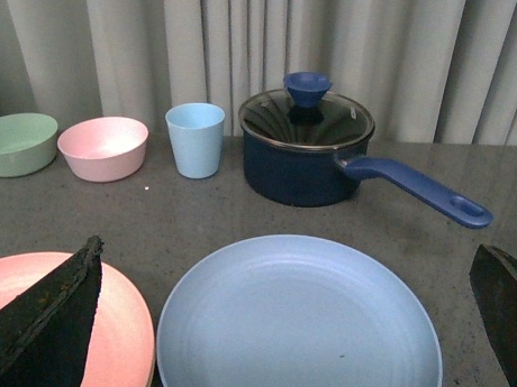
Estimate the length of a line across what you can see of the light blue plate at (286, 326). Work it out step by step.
True size ~ 21.9 cm
Opposite edges: (159, 328), (433, 328)
Apparent size = 433 - 159 = 274 px
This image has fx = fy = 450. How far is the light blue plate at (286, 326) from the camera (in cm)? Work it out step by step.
Distance = focal length * true size / apparent size = 450 * 21.9 / 274 = 36.0 cm
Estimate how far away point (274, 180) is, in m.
0.54
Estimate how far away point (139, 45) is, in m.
0.64
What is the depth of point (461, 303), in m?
0.42
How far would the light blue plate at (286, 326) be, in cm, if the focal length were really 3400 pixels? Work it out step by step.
Distance = focal length * true size / apparent size = 3400 * 21.9 / 274 = 271.8 cm
